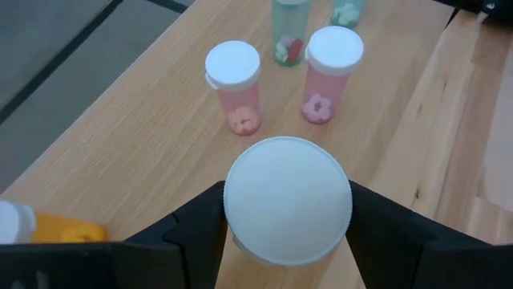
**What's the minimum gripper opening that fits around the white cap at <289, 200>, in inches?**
about 1.7 in

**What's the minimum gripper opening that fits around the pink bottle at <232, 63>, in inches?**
about 0.9 in

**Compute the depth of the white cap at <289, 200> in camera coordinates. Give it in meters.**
about 0.089 m

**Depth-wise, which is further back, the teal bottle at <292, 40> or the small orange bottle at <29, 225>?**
the teal bottle

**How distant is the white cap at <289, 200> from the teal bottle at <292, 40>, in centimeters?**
about 12.8 cm

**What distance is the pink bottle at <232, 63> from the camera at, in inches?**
about 4.9 in

